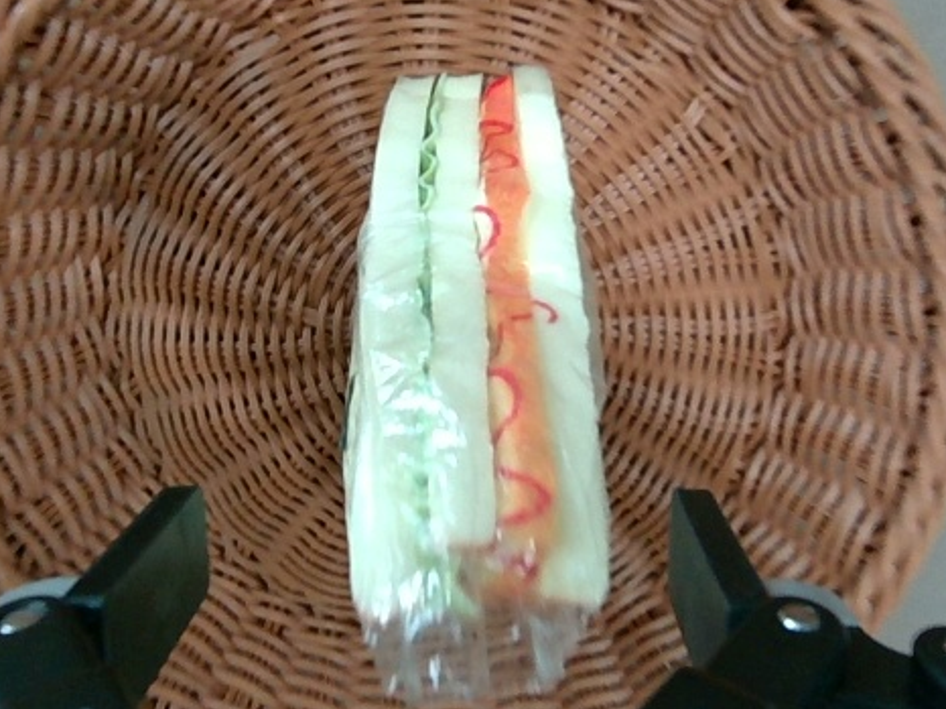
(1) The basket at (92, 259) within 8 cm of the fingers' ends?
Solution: No.
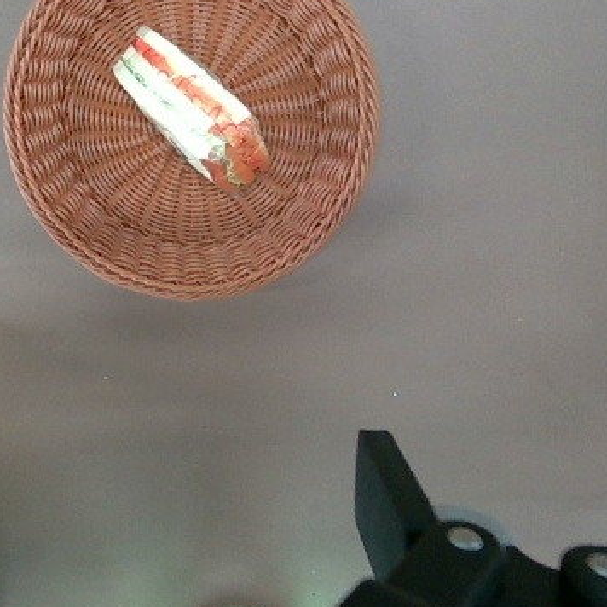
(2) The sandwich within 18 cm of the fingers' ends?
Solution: No.
